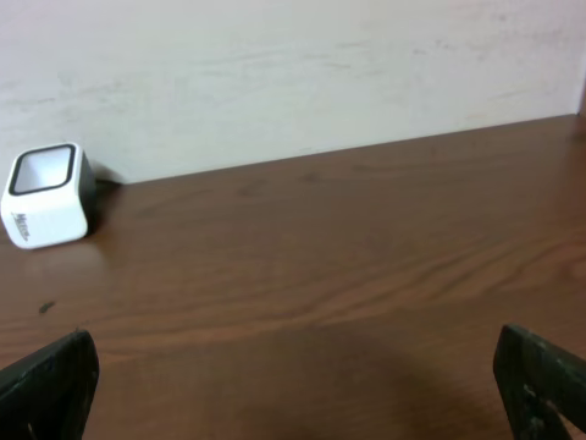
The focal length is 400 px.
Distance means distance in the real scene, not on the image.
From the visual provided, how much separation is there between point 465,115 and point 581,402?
24.19 inches

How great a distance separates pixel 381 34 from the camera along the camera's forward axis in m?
0.535

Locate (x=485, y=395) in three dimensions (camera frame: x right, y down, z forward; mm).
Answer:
(123, 112, 254)

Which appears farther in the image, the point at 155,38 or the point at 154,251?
the point at 155,38

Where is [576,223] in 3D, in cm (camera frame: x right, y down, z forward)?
(28.4, 0.3, 39.6)

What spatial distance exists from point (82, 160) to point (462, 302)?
467 millimetres

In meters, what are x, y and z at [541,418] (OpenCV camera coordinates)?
(0.051, 0.041, 0.082)

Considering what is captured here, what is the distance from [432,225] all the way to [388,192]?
87 millimetres

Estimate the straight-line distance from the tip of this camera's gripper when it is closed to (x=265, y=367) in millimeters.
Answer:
209

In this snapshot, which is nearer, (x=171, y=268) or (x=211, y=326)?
(x=211, y=326)

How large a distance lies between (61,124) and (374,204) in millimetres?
438

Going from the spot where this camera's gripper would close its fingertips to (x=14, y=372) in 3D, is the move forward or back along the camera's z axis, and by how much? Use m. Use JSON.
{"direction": "back", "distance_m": 0.023}

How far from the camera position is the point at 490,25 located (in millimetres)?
547

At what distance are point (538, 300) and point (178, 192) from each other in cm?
44.1

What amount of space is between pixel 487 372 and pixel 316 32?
0.446 m

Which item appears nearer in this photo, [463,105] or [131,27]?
[131,27]

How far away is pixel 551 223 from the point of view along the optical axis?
0.400 metres

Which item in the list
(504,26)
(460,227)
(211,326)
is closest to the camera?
(211,326)

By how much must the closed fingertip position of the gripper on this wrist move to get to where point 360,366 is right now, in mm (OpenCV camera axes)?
(49, 69, 187)

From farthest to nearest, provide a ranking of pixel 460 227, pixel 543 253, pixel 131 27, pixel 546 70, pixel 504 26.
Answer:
pixel 546 70 → pixel 504 26 → pixel 131 27 → pixel 460 227 → pixel 543 253

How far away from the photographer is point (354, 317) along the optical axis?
12.70 inches

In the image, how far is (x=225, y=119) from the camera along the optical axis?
566 mm

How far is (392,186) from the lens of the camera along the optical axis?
501 mm

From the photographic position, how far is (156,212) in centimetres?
51.3

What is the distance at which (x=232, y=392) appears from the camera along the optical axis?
0.275 meters

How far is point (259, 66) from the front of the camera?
0.535m

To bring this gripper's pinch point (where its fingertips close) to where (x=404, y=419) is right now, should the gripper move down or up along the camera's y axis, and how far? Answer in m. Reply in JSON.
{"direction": "down", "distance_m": 0.089}
